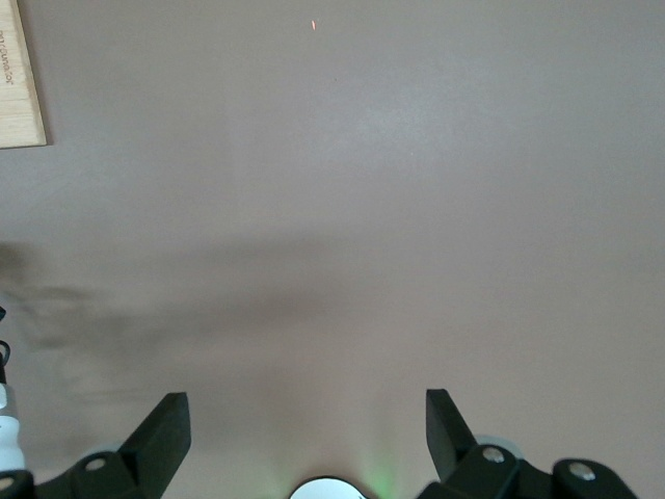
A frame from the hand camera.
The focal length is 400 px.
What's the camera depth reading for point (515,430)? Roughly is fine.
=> 27 in
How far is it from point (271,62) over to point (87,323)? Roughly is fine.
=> 20 in
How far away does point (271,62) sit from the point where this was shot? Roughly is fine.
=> 23 in
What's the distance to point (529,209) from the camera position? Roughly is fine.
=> 24 in
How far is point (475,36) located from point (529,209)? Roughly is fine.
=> 10 in
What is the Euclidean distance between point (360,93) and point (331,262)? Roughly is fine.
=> 10 in
